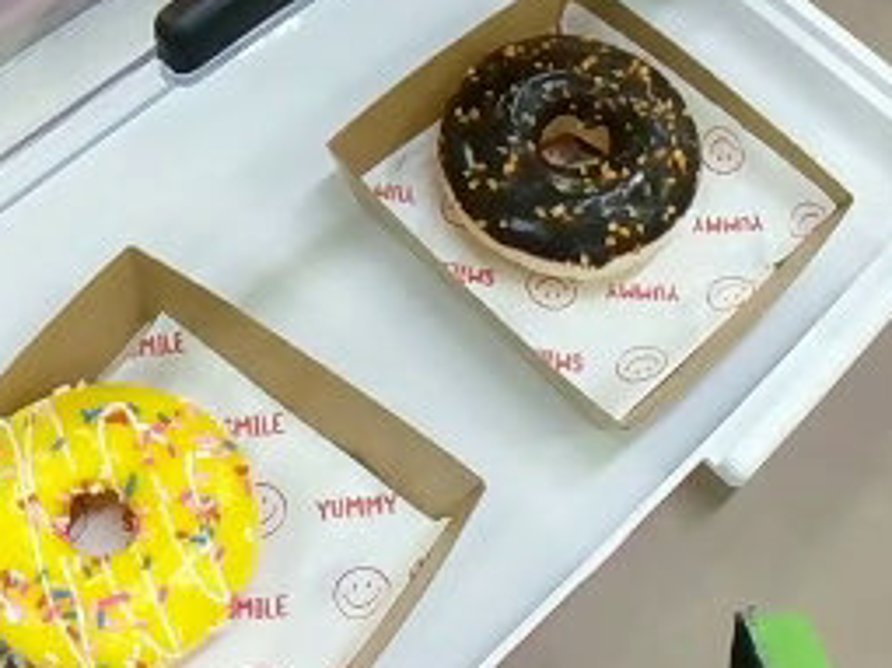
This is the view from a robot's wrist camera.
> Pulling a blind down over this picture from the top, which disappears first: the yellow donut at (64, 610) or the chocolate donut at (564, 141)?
the chocolate donut
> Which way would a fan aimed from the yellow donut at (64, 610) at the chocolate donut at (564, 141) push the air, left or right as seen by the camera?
right
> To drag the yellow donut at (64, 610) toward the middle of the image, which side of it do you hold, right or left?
right
